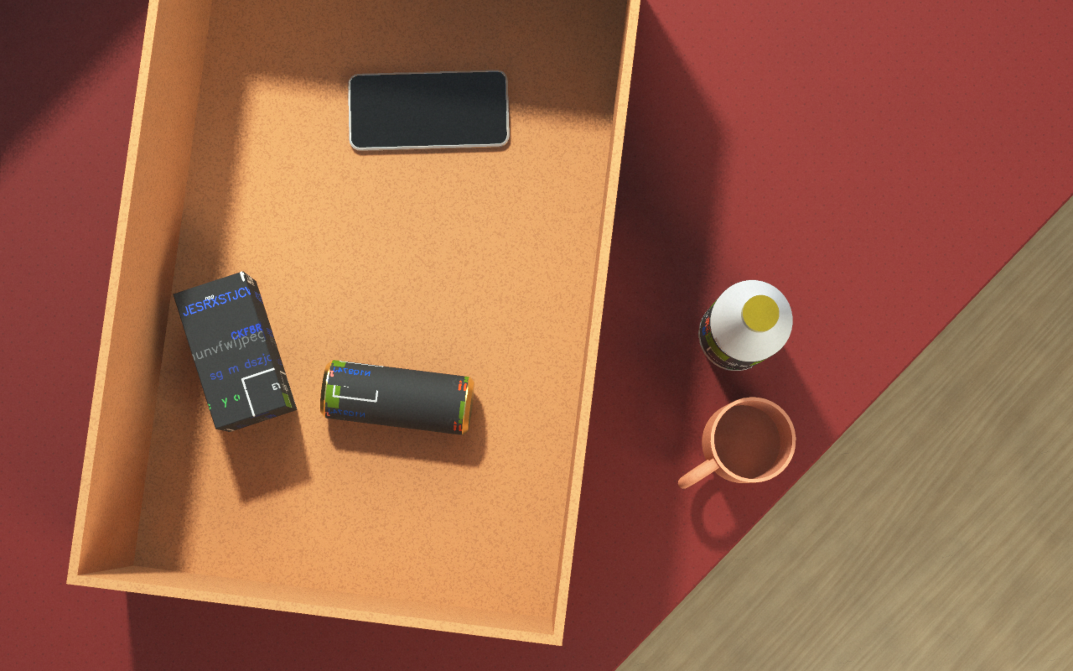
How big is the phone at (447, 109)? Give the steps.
True size ≈ 14.7 cm
Opposite edges: (349, 112), (508, 108)
Size in pixels = √((508 - 349)² + (112 - 108)²) = 159 px
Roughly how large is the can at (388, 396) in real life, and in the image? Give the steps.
True size ≈ 13.4 cm
Opposite edges: (322, 388), (471, 406)
Size in pixels = √((471 - 322)² + (406 - 388)²) = 150 px
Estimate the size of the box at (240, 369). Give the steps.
True size ≈ 13.1 cm
Opposite edges: (212, 281), (257, 422)
Size in pixels = √((257 - 212)² + (422 - 281)²) = 148 px
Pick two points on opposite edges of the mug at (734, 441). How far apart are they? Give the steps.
True size ≈ 7.3 cm
Opposite edges: (732, 403), (738, 482)
Size in pixels = √((738 - 732)² + (482 - 403)²) = 79 px
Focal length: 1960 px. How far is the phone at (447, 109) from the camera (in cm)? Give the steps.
Depth = focal length · true size / size in pixels = 1960 · 14.7 / 159 = 181.2 cm
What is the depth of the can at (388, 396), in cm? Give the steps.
Depth = focal length · true size / size in pixels = 1960 · 13.4 / 150 = 175.1 cm
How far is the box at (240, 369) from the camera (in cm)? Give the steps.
Depth = focal length · true size / size in pixels = 1960 · 13.1 / 148 = 173.5 cm
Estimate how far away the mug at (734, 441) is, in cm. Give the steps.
Depth = focal length · true size / size in pixels = 1960 · 7.3 / 79 = 181.1 cm
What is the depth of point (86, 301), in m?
1.810
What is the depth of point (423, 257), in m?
1.809
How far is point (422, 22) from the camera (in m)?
1.827
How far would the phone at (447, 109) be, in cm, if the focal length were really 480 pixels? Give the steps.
Depth = focal length · true size / size in pixels = 480 · 14.7 / 159 = 44.4 cm
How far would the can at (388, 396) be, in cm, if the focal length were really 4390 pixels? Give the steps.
Depth = focal length · true size / size in pixels = 4390 · 13.4 / 150 = 392.2 cm
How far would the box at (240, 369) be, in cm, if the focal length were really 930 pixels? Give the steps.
Depth = focal length · true size / size in pixels = 930 · 13.1 / 148 = 82.3 cm
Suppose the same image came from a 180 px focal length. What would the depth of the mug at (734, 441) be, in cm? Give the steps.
Depth = focal length · true size / size in pixels = 180 · 7.3 / 79 = 16.6 cm
